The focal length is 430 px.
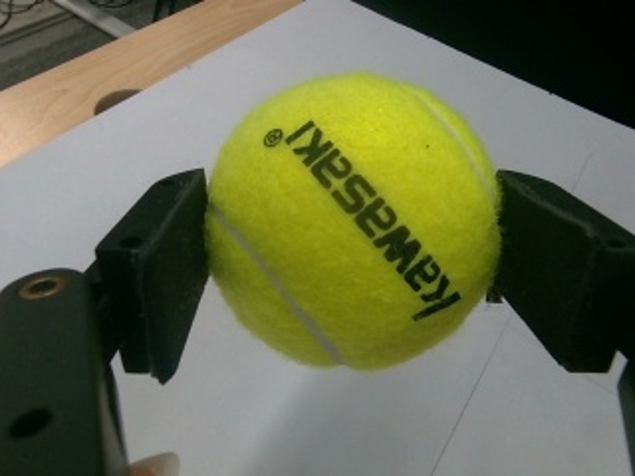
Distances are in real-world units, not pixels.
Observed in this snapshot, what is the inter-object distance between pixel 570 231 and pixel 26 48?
1.86 metres

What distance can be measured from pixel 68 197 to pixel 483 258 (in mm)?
249

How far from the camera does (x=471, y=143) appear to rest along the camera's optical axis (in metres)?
0.10

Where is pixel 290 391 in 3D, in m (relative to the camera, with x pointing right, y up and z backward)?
(-0.013, -0.073, -0.205)

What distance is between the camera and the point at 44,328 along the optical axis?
0.206 ft

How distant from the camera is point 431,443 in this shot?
0.20 metres

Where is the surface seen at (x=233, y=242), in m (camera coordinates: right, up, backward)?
(-0.019, -0.001, -0.098)

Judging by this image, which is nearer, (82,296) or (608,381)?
(82,296)

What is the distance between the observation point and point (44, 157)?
0.903ft

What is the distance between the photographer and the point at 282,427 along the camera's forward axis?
0.20 meters

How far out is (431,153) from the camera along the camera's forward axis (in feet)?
0.29

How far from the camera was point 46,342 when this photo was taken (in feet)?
0.20

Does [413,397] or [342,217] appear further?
[413,397]

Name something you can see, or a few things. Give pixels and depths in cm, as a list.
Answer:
- ball [354,217]: 8.8 cm

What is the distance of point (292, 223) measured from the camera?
0.09m

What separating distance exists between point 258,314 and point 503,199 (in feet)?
0.21

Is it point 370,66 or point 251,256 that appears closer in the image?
point 251,256

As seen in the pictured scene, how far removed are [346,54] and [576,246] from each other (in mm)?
357
